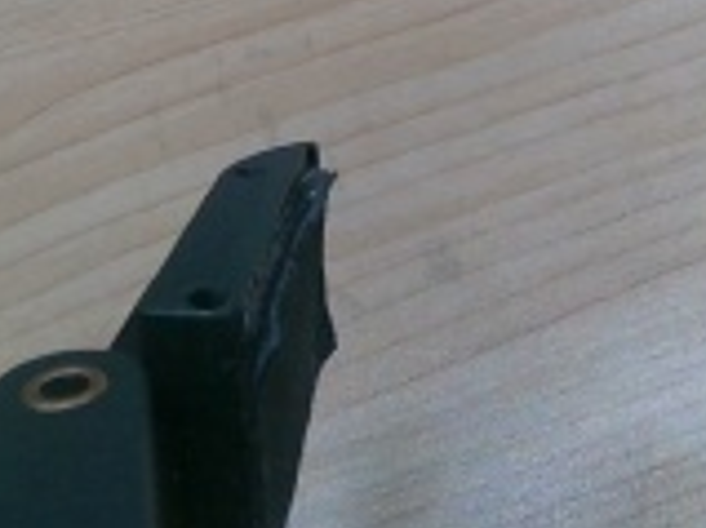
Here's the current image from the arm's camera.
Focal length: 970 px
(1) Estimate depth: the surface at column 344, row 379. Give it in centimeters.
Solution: 15 cm, roughly.
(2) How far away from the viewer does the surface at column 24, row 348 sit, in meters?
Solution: 0.16 m from the camera.
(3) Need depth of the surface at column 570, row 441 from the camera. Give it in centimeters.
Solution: I'd say 14 cm.
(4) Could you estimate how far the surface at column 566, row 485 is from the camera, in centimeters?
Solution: I'd estimate 14 cm.
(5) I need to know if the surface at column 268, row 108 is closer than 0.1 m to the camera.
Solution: no
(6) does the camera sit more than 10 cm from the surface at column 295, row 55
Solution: yes
